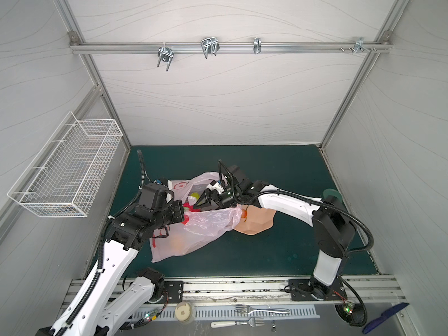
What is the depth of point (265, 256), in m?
0.837
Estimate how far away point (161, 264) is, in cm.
82.2
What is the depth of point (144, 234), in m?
0.474
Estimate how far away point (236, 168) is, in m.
0.695
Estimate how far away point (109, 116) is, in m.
1.070
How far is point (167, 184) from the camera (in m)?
0.666
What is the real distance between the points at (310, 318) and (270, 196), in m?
0.484
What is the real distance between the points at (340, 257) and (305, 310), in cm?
37.3
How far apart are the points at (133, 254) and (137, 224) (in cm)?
6.4
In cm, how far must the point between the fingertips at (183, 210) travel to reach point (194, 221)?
5.7
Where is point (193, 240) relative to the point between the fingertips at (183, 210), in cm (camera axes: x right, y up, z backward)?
3.9, -9.8, 2.6
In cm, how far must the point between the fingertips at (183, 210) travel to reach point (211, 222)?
10.9
